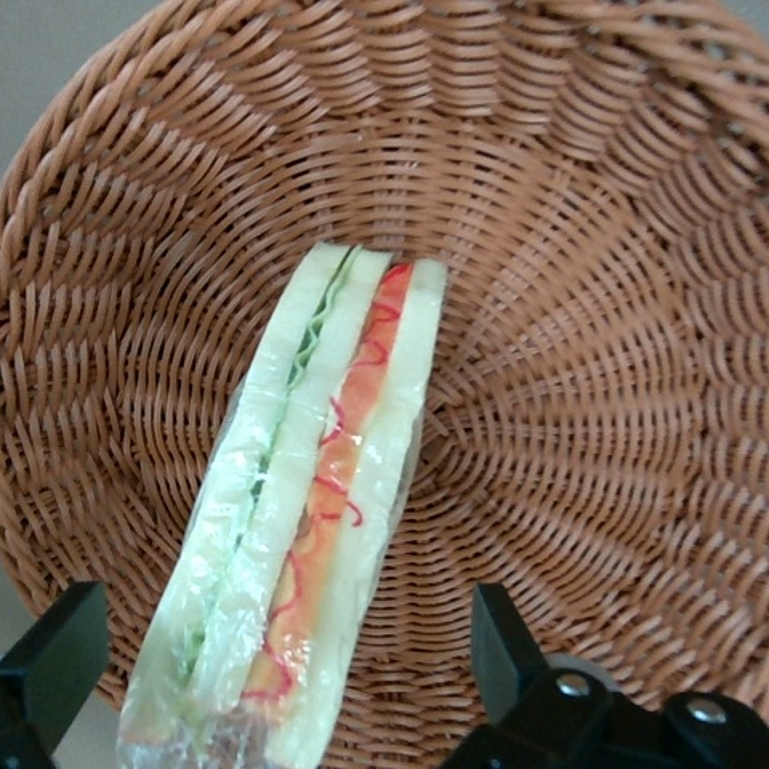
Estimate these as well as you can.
[request] Before approaching the sandwich seen at column 306, row 531, how far must I move horizontally and vertically to be lined up? It may not be in the frame, in which case answer n/a.
[reply] 0.4 cm to the right, 2.0 cm up.
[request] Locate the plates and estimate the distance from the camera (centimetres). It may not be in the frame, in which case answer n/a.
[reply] n/a
